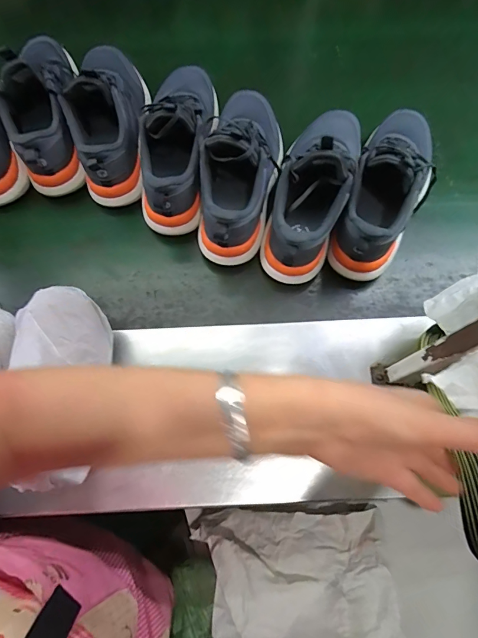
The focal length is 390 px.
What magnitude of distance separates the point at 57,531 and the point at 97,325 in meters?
0.325

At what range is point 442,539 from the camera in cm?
62.4

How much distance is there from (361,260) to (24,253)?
548 millimetres

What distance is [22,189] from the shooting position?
0.633 metres

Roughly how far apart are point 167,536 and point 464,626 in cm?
66.9

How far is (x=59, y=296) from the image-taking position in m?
0.460

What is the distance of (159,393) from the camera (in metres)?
0.254

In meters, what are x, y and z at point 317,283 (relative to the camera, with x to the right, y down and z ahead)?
(0.121, -0.055, 0.590)

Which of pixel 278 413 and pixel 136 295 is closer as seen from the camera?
pixel 278 413

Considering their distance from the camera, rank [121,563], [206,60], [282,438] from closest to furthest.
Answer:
[282,438], [121,563], [206,60]

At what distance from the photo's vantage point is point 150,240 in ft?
2.054

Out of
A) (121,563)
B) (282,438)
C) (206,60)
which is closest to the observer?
(282,438)

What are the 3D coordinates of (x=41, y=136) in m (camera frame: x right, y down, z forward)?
(-0.286, -0.264, 0.560)

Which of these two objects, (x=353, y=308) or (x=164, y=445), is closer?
(x=164, y=445)

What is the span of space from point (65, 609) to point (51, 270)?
48.0cm

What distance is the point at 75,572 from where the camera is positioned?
460 millimetres

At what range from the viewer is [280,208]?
0.536 metres

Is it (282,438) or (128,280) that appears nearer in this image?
(282,438)

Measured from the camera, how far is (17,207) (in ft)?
2.176

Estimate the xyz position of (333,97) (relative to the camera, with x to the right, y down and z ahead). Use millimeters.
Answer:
(182, -429, 747)

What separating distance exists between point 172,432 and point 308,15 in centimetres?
85.6

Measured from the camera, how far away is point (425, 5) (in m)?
0.775

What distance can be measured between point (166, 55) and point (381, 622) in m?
1.074
